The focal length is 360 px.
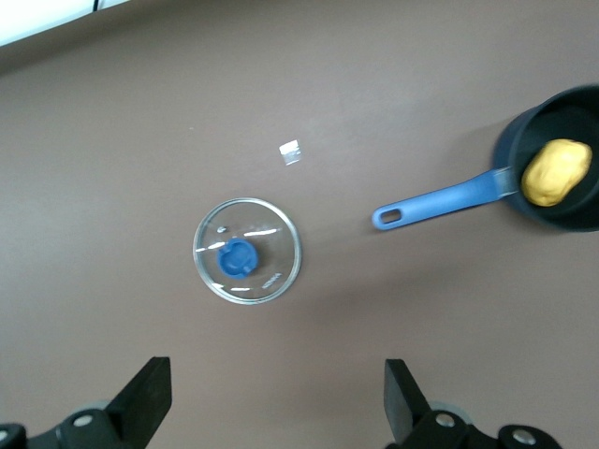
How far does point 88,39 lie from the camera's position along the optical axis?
22.12 inches

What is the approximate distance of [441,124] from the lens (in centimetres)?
51.2

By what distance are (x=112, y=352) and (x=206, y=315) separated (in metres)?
0.19

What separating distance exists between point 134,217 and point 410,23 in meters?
0.51

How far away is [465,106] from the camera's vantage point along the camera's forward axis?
1.654ft

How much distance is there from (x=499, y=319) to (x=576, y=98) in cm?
31.2

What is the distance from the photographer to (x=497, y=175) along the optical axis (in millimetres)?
446

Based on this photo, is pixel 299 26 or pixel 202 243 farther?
pixel 202 243

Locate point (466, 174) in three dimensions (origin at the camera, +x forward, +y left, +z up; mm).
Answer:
(516, -234, 77)

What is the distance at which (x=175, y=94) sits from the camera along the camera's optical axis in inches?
21.89

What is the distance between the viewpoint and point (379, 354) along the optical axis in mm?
569

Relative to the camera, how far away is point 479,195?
0.45m

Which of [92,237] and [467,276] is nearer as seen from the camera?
[467,276]

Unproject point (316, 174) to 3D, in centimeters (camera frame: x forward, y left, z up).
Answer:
(54.5, -2.2, 8.1)

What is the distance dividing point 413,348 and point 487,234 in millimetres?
205

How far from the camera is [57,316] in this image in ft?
2.10

